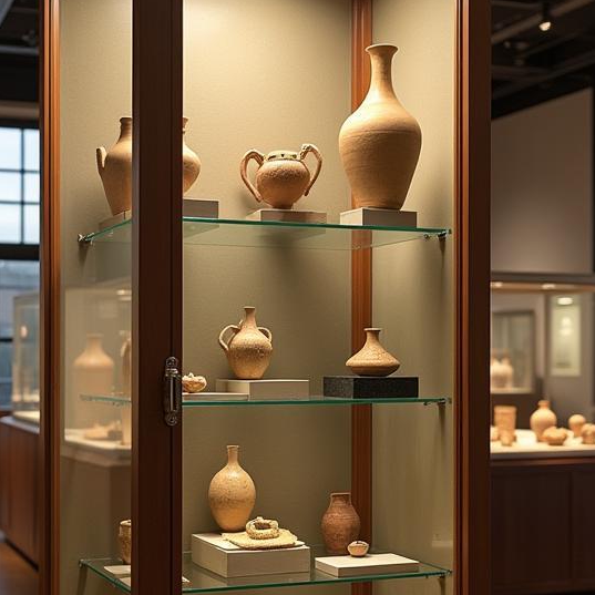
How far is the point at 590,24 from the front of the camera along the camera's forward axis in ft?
43.6

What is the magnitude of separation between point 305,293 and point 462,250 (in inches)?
23.0

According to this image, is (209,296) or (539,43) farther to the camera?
(539,43)

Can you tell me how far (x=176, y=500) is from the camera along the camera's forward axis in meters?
2.59

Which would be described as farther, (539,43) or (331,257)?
(539,43)

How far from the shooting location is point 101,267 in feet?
10.2

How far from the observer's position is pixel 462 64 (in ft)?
9.80

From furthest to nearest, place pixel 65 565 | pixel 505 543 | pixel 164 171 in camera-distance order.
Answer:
pixel 505 543 > pixel 65 565 > pixel 164 171

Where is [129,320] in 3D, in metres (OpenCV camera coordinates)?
(-0.40, 0.05, 2.76)

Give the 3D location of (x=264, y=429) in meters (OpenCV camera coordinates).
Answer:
(-0.09, 0.37, 3.32)

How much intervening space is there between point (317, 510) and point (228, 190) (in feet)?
3.11

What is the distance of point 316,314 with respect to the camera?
3.39 m

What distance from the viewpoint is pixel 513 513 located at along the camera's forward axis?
660cm

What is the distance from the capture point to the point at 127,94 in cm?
305

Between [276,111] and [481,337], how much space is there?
3.01 feet

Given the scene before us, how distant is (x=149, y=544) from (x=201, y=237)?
88 centimetres

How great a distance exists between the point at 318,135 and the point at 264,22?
35 cm

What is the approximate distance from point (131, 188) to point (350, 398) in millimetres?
768

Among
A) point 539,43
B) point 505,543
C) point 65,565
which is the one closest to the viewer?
point 65,565

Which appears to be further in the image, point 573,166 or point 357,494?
point 573,166

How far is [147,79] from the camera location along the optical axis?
2.60m

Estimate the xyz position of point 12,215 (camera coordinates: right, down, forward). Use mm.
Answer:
(-3823, -1098, 15823)

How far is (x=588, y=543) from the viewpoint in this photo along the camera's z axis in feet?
22.4
